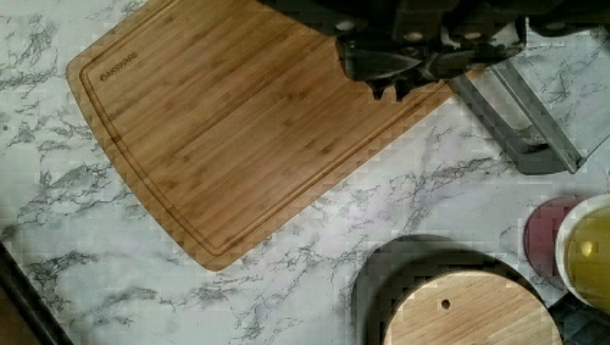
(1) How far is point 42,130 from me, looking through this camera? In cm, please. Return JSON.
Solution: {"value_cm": 51.5}
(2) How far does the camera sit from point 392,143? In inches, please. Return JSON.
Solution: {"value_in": 20.2}
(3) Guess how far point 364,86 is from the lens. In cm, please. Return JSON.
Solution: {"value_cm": 49.6}
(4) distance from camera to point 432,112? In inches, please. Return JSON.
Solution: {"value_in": 20.2}
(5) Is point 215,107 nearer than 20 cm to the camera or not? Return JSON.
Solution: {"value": false}
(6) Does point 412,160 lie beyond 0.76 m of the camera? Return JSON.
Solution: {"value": false}
